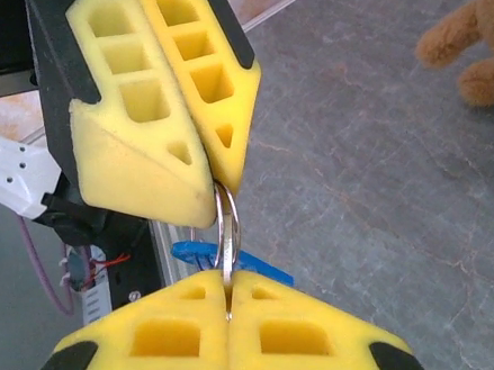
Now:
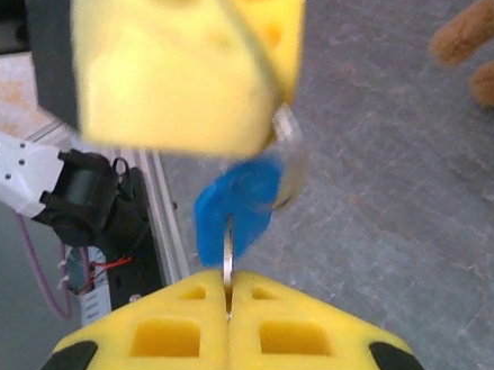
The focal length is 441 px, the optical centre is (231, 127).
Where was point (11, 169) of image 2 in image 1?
[13, 172]
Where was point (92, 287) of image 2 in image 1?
[93, 284]
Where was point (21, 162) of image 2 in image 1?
[22, 165]
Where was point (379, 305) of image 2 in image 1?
[369, 300]
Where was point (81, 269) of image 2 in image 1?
[82, 262]
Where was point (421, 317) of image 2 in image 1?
[408, 312]
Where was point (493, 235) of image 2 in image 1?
[479, 232]
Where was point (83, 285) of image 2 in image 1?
[84, 282]
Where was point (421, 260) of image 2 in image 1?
[409, 257]
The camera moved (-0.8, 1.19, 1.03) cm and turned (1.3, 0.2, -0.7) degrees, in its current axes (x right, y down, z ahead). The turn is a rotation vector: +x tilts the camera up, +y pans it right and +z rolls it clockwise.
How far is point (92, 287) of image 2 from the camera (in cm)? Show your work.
Match in image 1: (93, 284)
Lens distortion: small
With the camera's turn undone = (93, 284) rotated by (-1.3, -0.2, 0.7) degrees = (88, 294)
Shift in y = 294 − 287 = 7 px, too small to triangulate
Depth ≈ 53.4 cm
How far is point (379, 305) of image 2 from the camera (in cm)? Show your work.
Match in image 1: (369, 300)
Lens distortion: small
With the camera's turn undone = (369, 300) rotated by (-1.3, -0.2, 0.7) degrees = (366, 313)
Shift in x = 366 − 379 = -13 px
Pixels from centre = 366 − 231 = 135 px
Depth = (focal length × move right − pixels from centre × move ahead) ÷ shift = (441 × (-0.8) − 135 × 1.03) ÷ (-13) = (-352.8 − 139.05) ÷ (-13) = -491.85 ÷ (-13) = 37.8 cm
